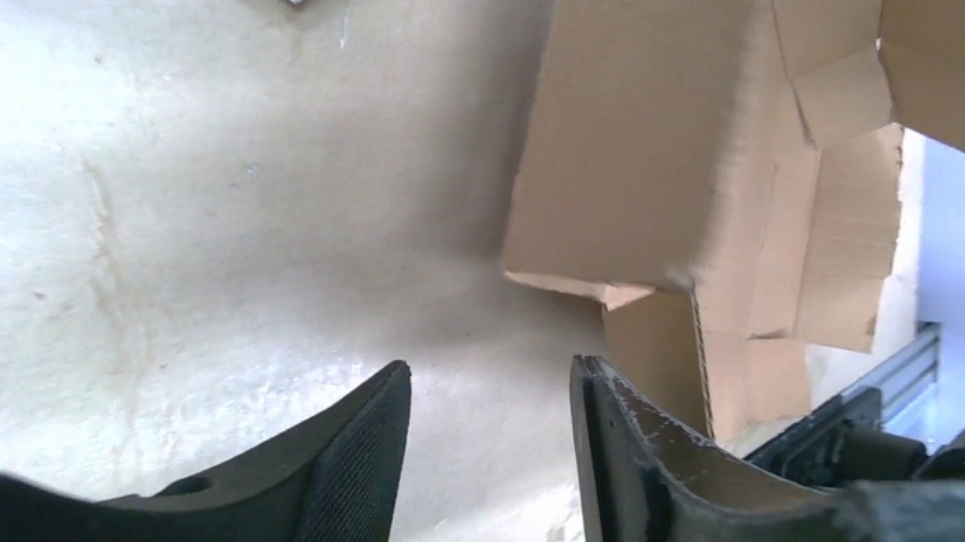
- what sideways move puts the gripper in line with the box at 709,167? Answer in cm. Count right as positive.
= +5.6
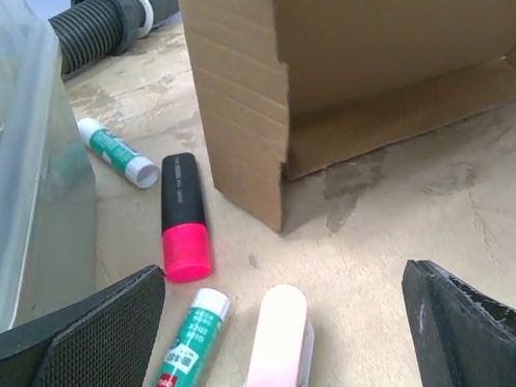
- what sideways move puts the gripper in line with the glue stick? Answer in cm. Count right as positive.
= -5.5
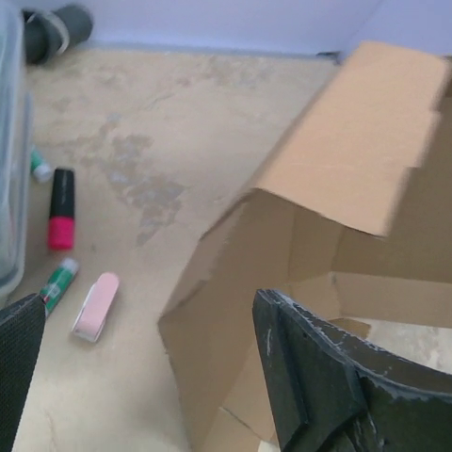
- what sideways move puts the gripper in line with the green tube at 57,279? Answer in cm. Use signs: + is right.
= -11.4
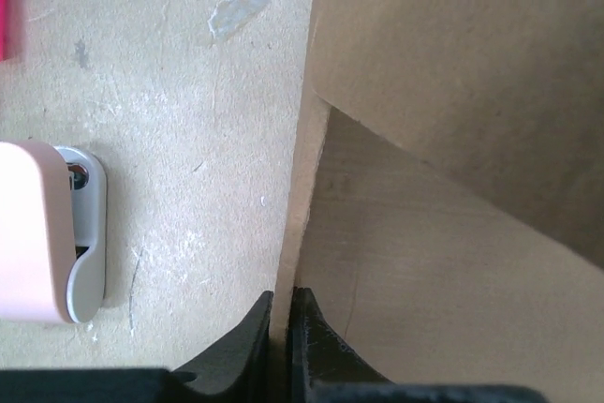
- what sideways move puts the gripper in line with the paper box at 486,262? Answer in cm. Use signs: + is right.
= +8.2
